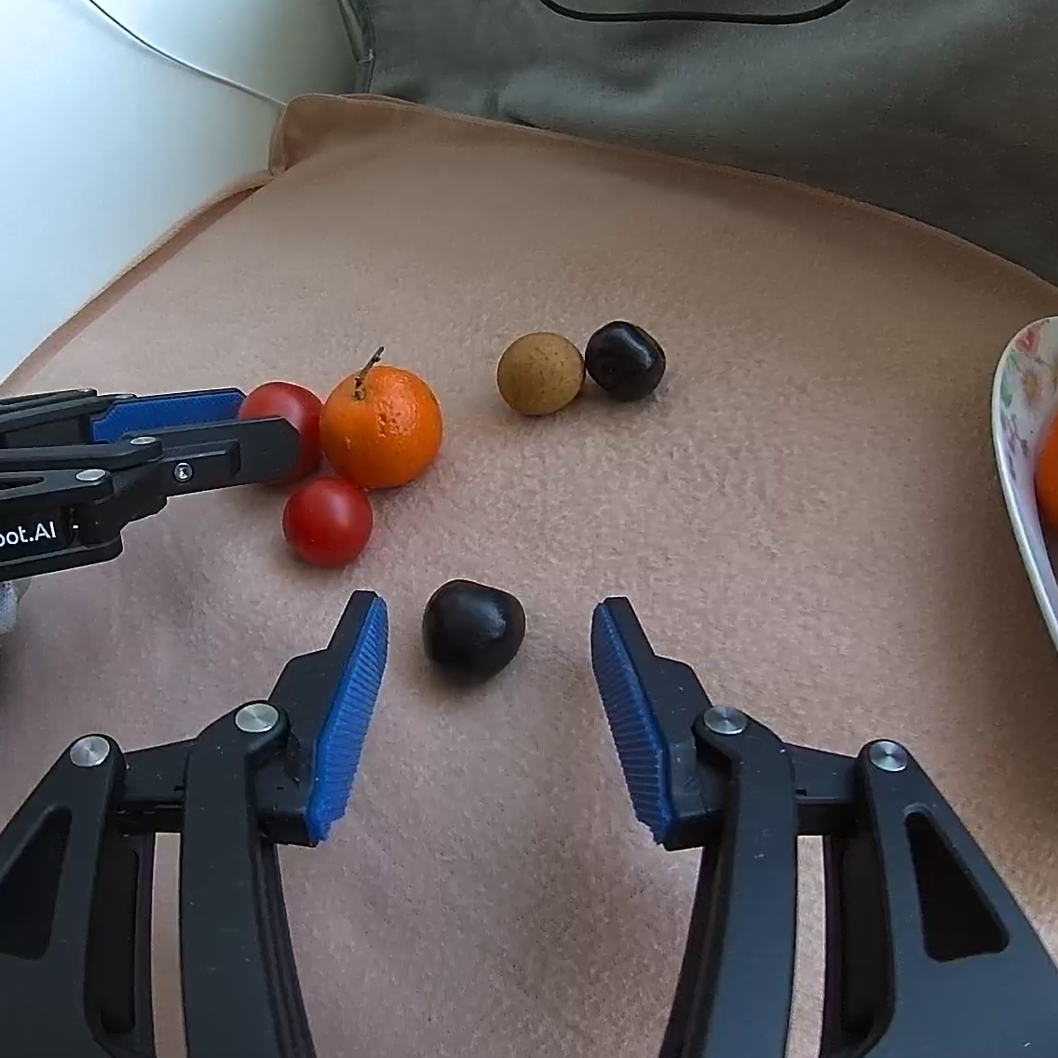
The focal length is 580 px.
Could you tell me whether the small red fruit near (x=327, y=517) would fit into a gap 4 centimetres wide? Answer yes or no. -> yes
